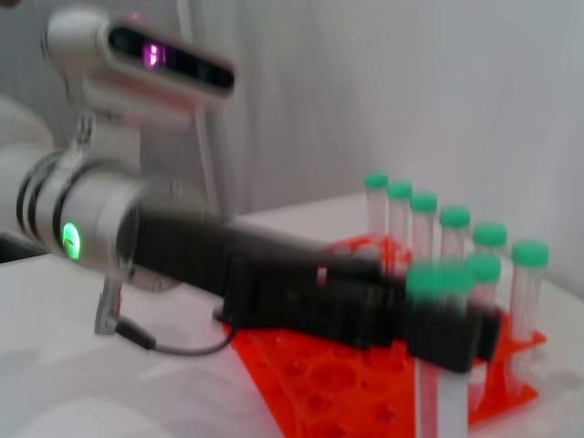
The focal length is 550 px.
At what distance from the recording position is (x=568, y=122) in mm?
472

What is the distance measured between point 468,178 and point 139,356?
38.0cm

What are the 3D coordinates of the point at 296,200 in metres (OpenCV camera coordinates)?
(-0.004, -0.038, 1.043)

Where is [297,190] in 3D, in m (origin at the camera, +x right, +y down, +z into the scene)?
(0.000, -0.056, 1.028)

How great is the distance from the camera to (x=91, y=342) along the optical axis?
1.569 ft

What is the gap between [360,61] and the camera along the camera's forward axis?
0.739 metres

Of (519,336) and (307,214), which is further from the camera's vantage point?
(307,214)

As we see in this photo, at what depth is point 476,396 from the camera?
0.358 metres

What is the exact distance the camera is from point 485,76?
54.5 cm

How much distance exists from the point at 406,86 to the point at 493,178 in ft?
0.543

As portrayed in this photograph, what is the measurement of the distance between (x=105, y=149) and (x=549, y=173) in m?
0.395

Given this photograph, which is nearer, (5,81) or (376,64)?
(376,64)

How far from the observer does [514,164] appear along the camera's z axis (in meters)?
0.538

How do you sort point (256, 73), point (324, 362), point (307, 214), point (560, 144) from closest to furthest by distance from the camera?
point (324, 362) < point (560, 144) < point (307, 214) < point (256, 73)

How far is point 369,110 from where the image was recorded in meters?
0.746

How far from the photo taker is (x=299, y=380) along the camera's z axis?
0.335m

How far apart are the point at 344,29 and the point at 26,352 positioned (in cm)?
55.6

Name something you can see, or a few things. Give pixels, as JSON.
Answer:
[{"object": "tube", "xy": [442, 401]}]
